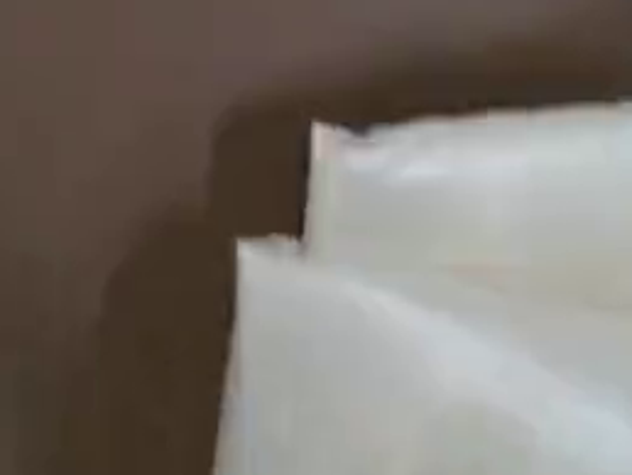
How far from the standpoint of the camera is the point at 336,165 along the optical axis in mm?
154

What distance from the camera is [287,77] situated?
0.16 meters

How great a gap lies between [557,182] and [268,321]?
56 millimetres

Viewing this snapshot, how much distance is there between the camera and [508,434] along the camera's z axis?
149 mm

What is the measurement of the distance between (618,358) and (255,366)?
58 mm

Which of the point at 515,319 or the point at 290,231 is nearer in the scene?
the point at 515,319

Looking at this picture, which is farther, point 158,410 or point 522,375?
point 158,410

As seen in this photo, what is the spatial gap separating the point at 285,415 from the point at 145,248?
0.120 ft

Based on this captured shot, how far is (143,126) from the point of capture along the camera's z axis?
0.507 ft

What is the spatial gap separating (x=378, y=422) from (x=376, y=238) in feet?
0.10

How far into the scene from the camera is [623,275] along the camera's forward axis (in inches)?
6.68

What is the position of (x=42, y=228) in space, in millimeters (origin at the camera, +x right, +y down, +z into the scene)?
(-43, -1, 152)

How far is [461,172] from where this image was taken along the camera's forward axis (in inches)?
6.26

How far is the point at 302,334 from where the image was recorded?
149mm

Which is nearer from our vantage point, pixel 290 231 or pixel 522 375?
pixel 522 375

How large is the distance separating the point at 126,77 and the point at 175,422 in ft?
0.21

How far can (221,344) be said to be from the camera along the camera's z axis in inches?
6.79

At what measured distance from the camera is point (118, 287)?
16.0cm

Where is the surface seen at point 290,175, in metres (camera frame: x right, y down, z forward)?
(-0.004, -0.011, 0.169)

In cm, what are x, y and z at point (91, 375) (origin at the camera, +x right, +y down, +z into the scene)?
(-3.8, 2.4, 16.3)

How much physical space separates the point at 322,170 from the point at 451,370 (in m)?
0.04
